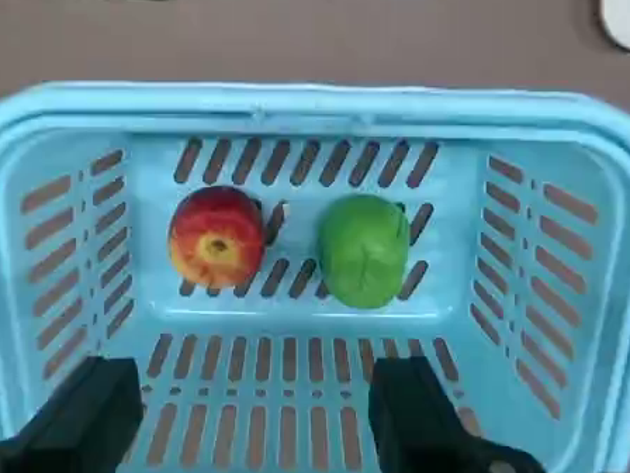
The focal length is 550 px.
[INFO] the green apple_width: 6 cm
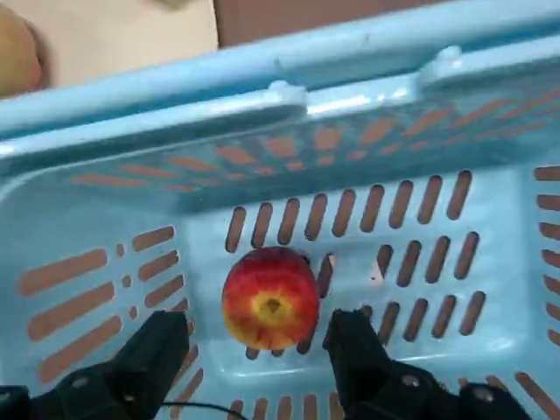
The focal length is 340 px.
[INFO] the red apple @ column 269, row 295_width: 6 cm
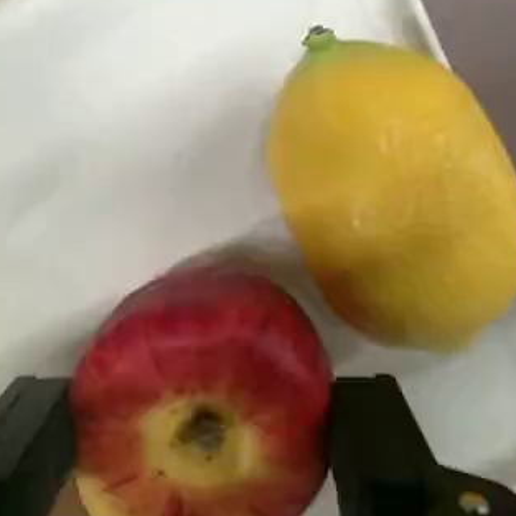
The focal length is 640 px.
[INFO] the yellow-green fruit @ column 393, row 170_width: 5 cm
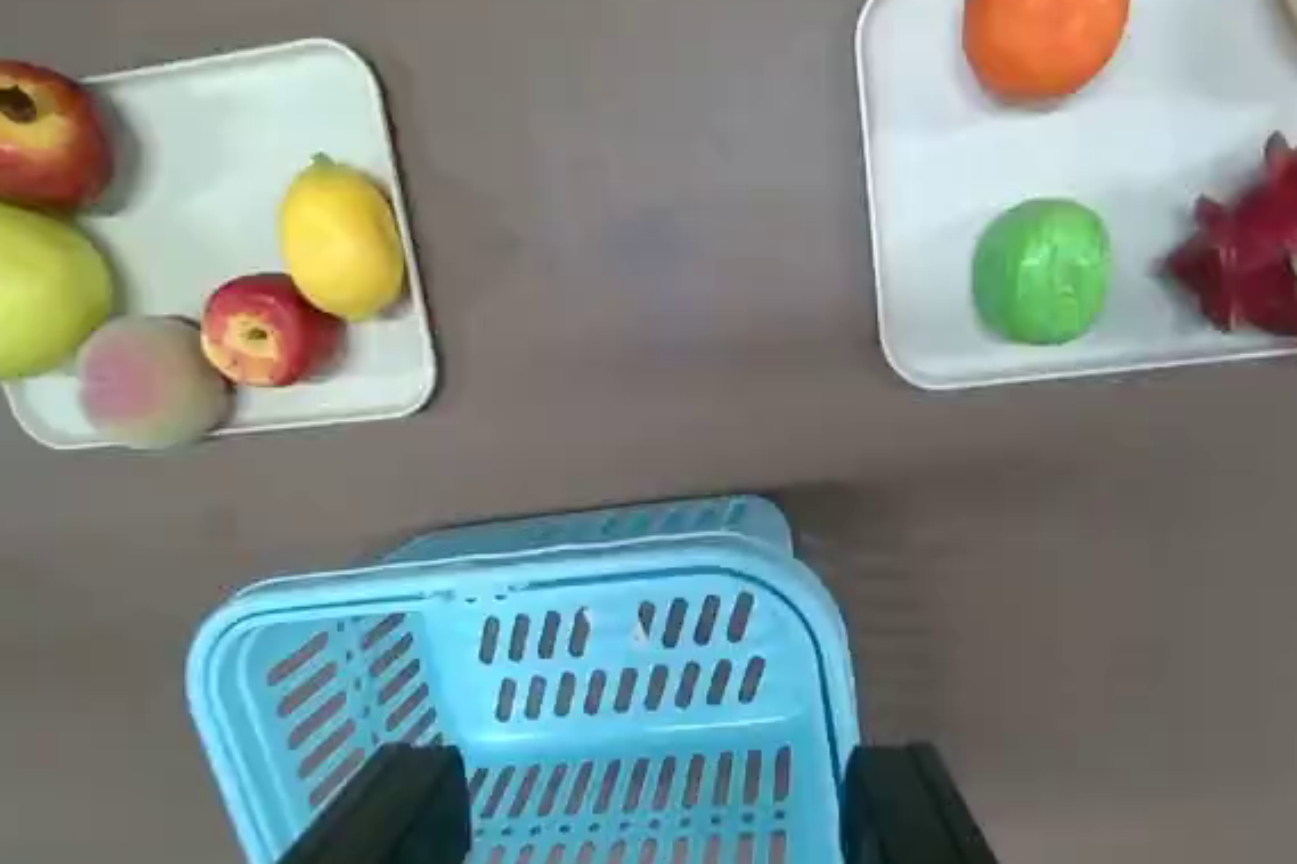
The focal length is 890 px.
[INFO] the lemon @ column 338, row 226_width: 6 cm
